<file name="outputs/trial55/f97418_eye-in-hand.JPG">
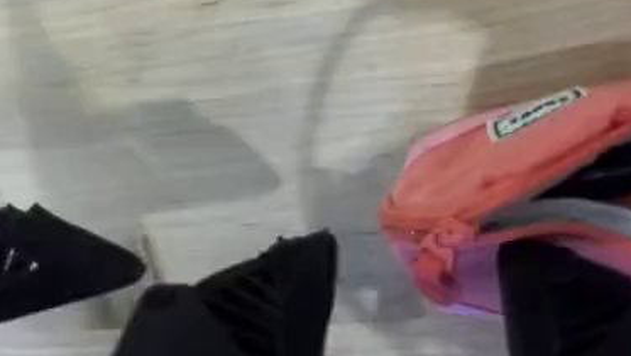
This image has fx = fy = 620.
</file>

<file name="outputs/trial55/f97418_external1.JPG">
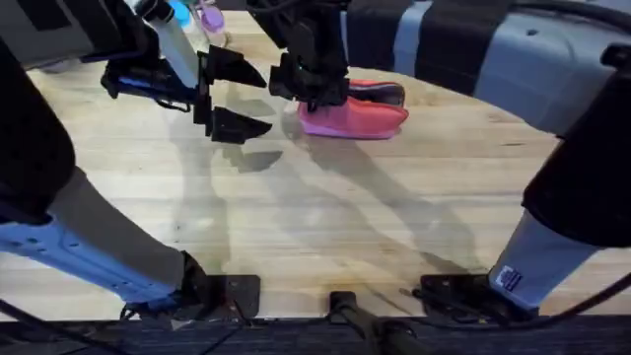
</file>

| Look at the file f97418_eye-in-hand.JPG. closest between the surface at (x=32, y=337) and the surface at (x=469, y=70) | surface at (x=469, y=70) |
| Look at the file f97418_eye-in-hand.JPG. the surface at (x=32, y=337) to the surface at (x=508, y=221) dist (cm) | 25.4 |
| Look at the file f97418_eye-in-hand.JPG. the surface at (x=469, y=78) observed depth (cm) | 25.5 |
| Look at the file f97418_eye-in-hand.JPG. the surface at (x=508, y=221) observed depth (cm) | 19.5 |
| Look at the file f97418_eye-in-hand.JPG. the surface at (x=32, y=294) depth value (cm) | 17.3 |
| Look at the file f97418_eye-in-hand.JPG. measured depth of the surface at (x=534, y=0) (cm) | 24.4 |
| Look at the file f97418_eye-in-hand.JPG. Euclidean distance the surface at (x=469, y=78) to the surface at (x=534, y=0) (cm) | 4.0 |
